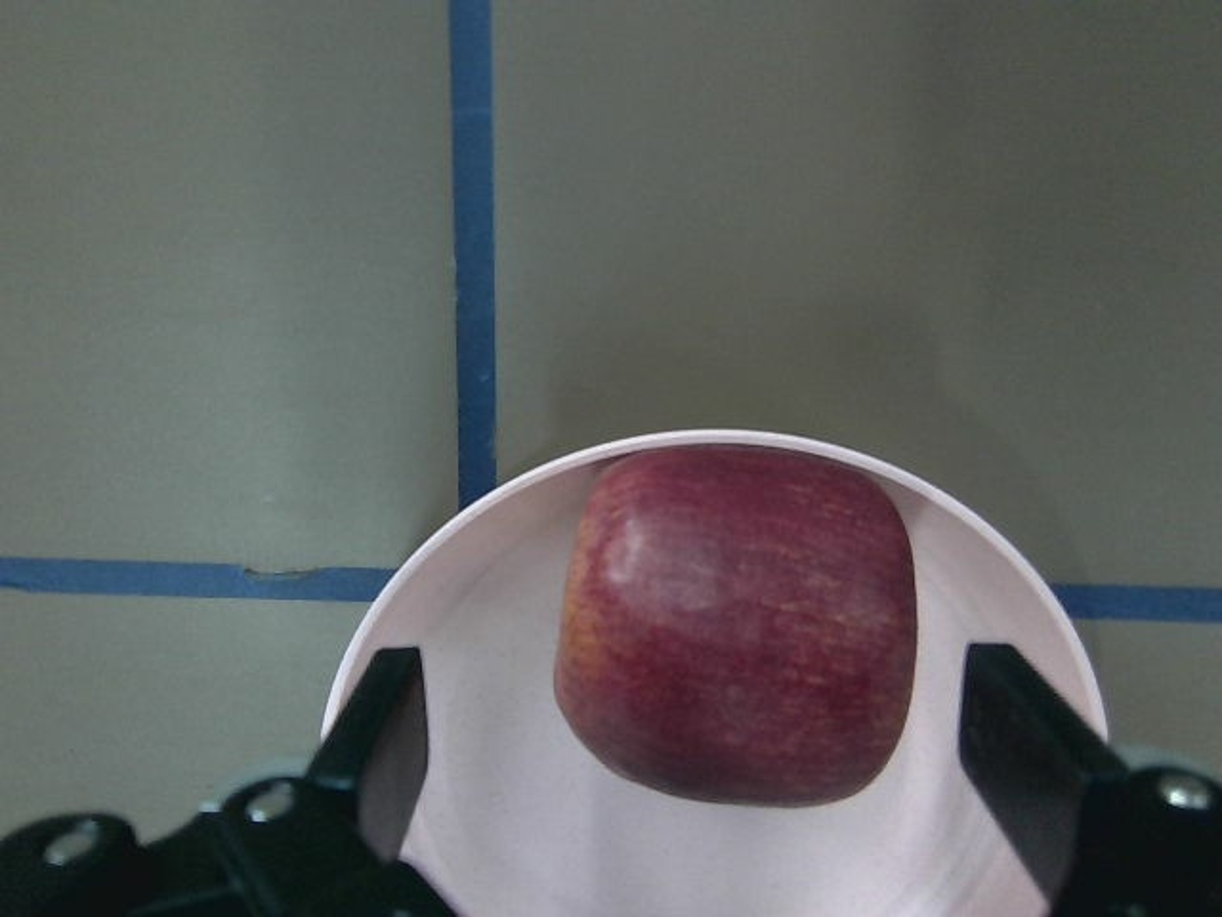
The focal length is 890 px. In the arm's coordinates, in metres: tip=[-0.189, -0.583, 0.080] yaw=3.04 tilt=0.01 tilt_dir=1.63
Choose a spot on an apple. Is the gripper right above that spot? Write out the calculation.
Apple: pixel (734, 621)
Where the gripper would land: (690, 671)
Offset right in the picture ≈ 0.007 m
Offset up in the picture ≈ 0.011 m
Picture right, in the arm's axes = (cos(yaw), sin(yaw)) = (cos(3.04), sin(3.04)) = (-0.995, 0.101)
Picture up, in the arm's axes = (-sin(yaw), cos(yaw)) = (-0.101, -0.995)
Move = offset right · picture right + offset up · picture up = 0.007 · (-0.995, 0.101) + 0.011 · (-0.101, -0.995) = (-0.008, -0.010) m
Goal = tip + move = (-0.189, -0.583) + (-0.008, -0.010) = (-0.197, -0.593) m
Length of the move = √((-0.008)² + (-0.010)²) = 0.013 m
Lined up (within 0.02 m)? 0.013 < 0.02, so yes
